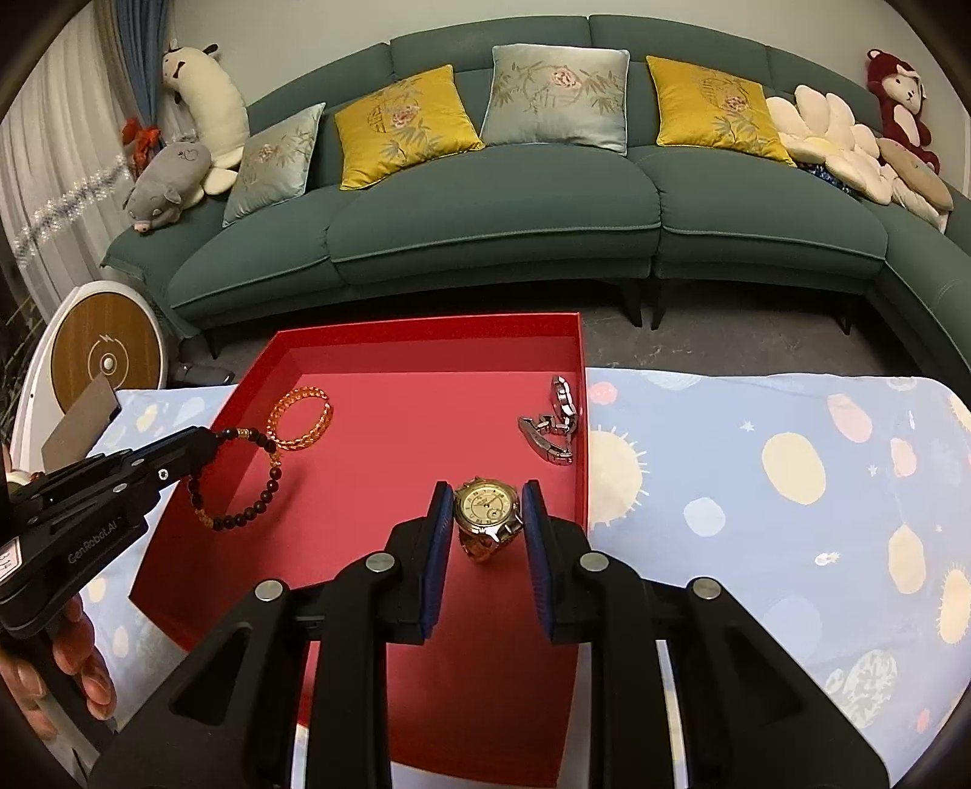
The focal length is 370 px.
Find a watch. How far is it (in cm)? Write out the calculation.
Location: (487, 505)
Opposite edges: (479, 477), (496, 552)
Apparent size = √((496 - 479)² + (552 - 477)²) = 77 px
Physical size ≈ 2.6 cm
Depth = focal length · physical size / apparent size = 370 · 2.6 / 77 = 12.5 cm
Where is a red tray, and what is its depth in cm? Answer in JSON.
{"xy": [429, 398], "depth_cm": 25.9}
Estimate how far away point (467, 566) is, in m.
0.173
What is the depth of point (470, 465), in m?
0.218
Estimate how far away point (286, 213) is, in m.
0.843
